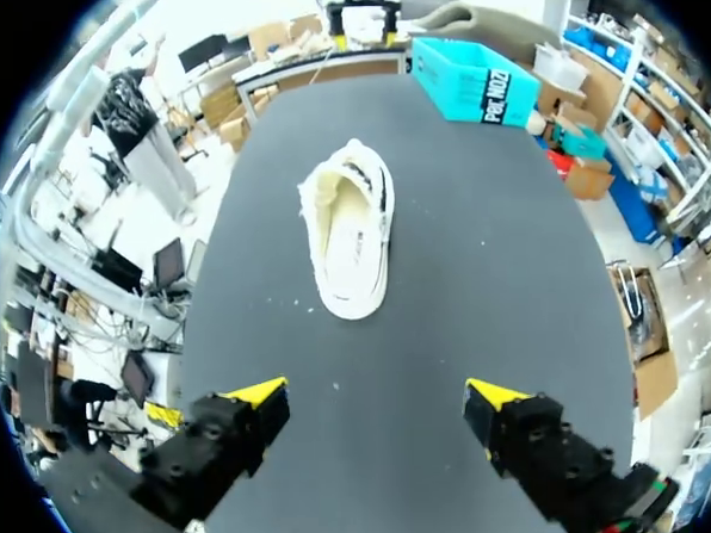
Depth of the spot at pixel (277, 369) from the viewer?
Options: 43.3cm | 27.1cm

27.1cm

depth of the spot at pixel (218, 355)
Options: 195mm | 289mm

289mm

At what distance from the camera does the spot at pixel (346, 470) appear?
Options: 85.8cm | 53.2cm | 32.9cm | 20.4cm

20.4cm

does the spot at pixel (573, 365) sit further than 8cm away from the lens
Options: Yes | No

Yes

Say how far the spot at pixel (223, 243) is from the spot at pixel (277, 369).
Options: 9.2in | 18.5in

9.2in

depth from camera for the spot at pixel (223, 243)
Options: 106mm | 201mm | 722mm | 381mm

381mm

